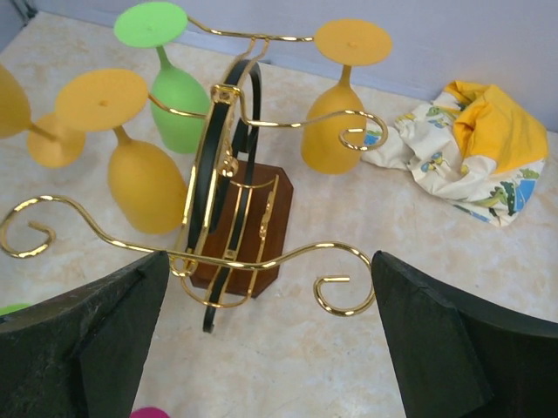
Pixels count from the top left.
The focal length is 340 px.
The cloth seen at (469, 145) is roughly 22.4 cm across.
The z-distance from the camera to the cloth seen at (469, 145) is 51.1 cm.
